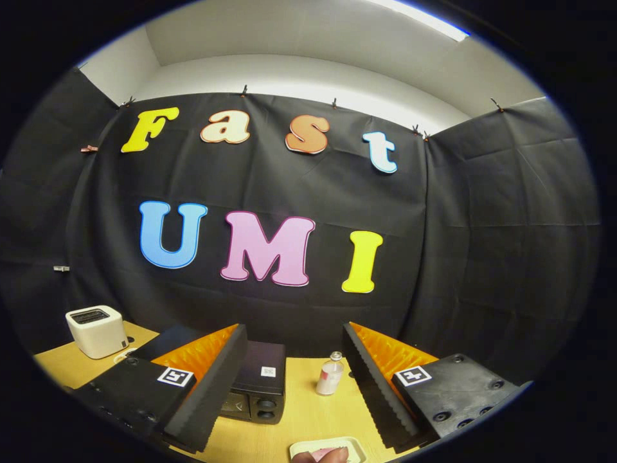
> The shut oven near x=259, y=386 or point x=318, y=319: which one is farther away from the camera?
Point x=318, y=319
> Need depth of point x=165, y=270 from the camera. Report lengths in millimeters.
726 mm
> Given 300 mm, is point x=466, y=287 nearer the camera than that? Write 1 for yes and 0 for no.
0
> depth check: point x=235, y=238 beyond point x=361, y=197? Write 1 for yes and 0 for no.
0
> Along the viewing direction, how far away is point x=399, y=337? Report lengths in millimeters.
926 mm
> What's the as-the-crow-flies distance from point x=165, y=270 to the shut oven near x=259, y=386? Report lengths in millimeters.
696 mm
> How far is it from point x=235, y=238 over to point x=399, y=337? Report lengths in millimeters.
1009 mm
